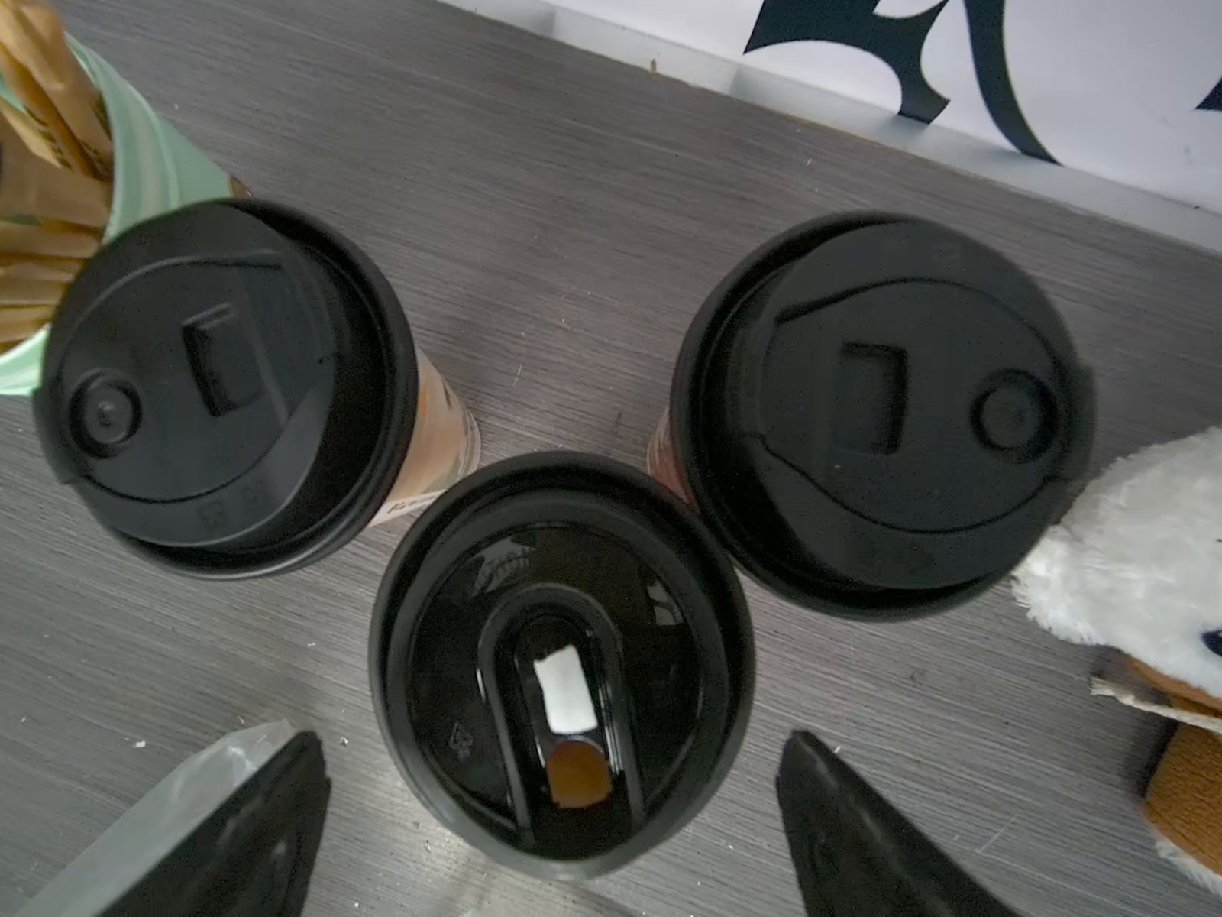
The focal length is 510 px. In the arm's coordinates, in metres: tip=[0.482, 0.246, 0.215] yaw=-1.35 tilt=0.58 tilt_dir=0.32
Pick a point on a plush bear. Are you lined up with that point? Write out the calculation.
Plush bear: pixel (1141, 562)
Spot straight below the gripper: (568, 732)
Error right in the picture ~ 0.236 m
Error up in the picture ~ 0.028 m
Picture right, in the arm's axes = (cos(yaw), sin(yaw)) = (cos(-1.35), sin(-1.35)) = (0.219, -0.976)
Picture up, in the arm's axes = (-sin(yaw), cos(yaw)) = (0.976, 0.219)
Move = error right * picture right + error up * picture up = 0.236 * (0.219, -0.976) + 0.028 * (0.976, 0.219) = (0.079, -0.224) m
New position = tip + move = (0.482, 0.246) + (0.079, -0.224) = (0.561, 0.022) m
Length of the move = sqrt(0.079**2 + (-0.224)**2) = 0.238 m
Lined up (within 0.02 m)? 0.238 >= 0.02, so no
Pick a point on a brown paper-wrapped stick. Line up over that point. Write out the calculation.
Brown paper-wrapped stick: pixel (1, 237)
Spot straight below the gripper: (568, 732)
Error right in the picture ~ -0.130 m
Error up in the picture ~ 0.099 m
Picture right, in the arm's axes = (cos(yaw), sin(yaw)) = (cos(-1.35), sin(-1.35)) = (0.219, -0.976)
Picture up, in the arm's axes = (-sin(yaw), cos(yaw)) = (0.976, 0.219)
Move = error right * picture right + error up * picture up = -0.130 * (0.219, -0.976) + 0.099 * (0.976, 0.219) = (0.068, 0.149) m
New position = tip + move = (0.482, 0.246) + (0.068, 0.149) = (0.550, 0.395) m
Length of the move = sqrt(0.068**2 + 0.149**2) = 0.164 m
Lined up already (within 0.02 m)? 0.164 >= 0.02, so no
